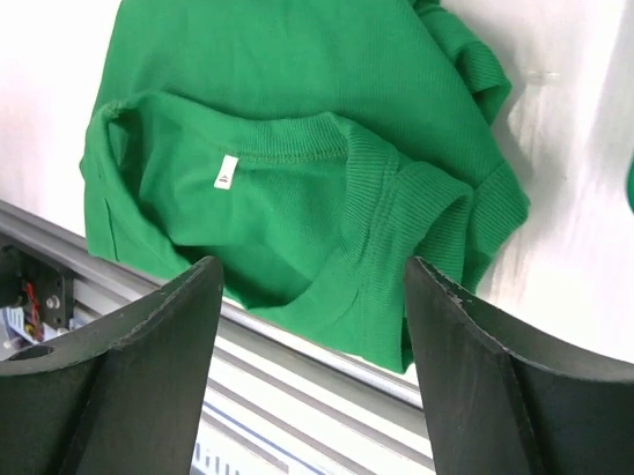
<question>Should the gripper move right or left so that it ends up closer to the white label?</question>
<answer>left</answer>
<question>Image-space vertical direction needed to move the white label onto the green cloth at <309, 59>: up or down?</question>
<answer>up</answer>
